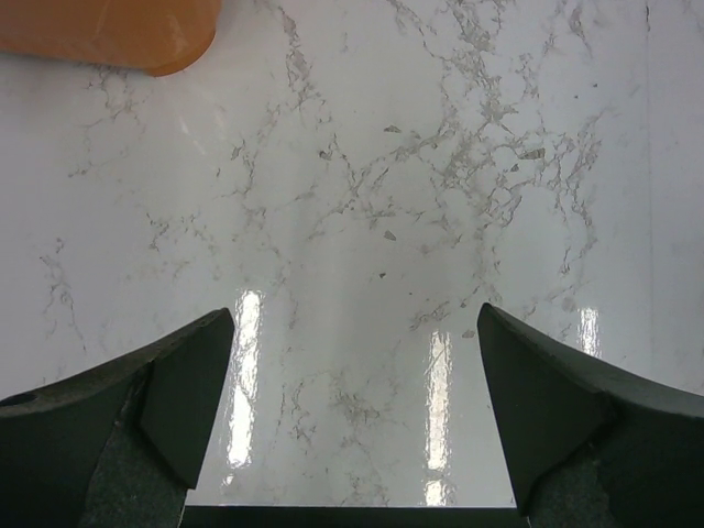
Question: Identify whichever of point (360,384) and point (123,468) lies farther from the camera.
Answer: Point (360,384).

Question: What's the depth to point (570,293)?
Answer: 0.37 meters.

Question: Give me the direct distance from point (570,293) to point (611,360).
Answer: 0.07 meters.

